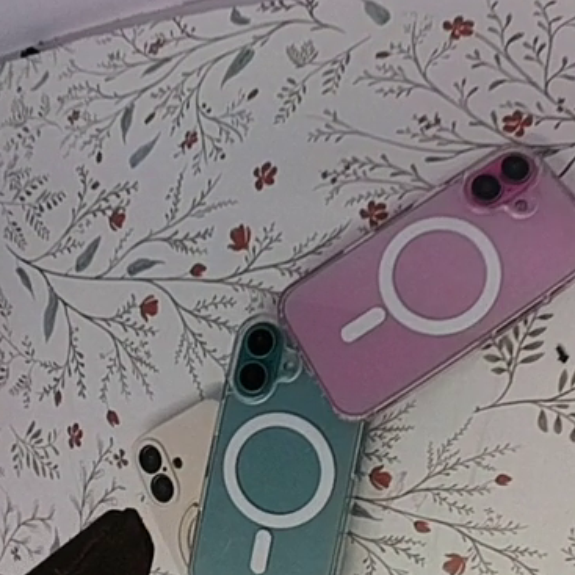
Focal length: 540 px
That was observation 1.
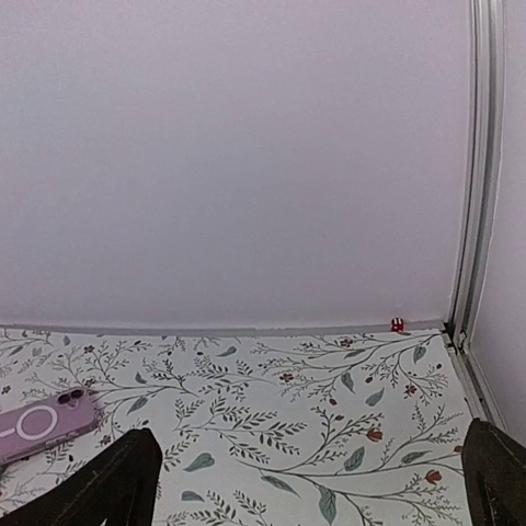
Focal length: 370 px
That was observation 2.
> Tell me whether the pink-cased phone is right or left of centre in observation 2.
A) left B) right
A)
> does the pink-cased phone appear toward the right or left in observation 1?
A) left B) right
B)
